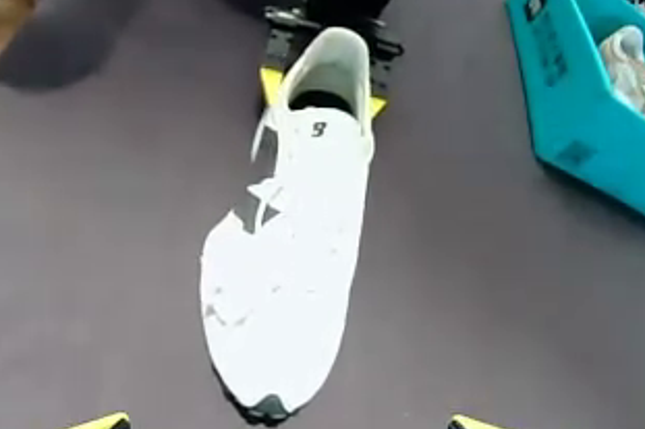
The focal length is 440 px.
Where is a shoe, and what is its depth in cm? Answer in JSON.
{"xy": [283, 253], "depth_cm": 27.5}
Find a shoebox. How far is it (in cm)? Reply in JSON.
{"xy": [563, 9], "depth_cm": 42.1}
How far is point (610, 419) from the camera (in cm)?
37.2
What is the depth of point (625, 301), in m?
0.428
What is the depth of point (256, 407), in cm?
26.9
